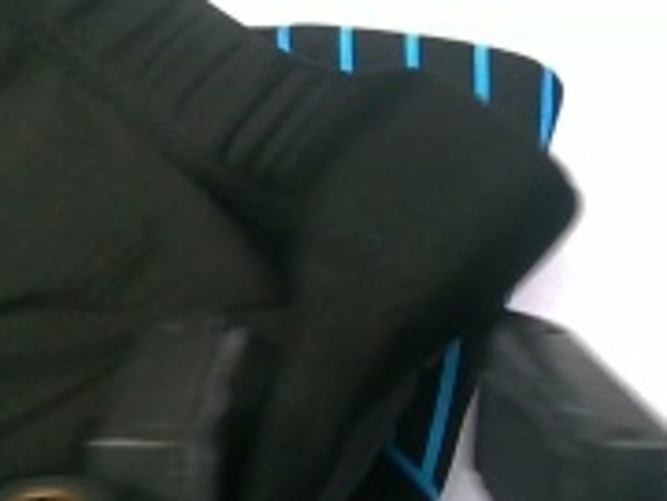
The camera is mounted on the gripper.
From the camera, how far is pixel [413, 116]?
0.125 m.

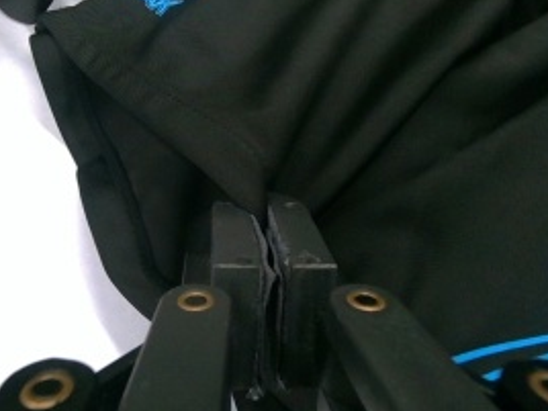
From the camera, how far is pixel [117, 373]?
0.066 m.

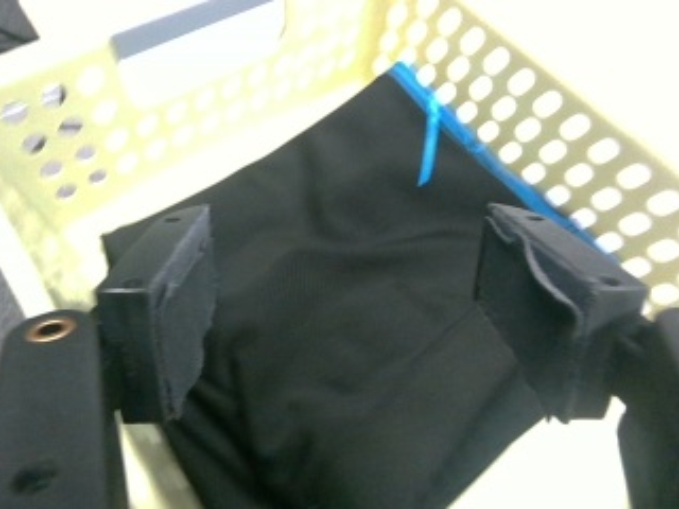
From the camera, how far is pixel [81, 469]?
0.049 m.

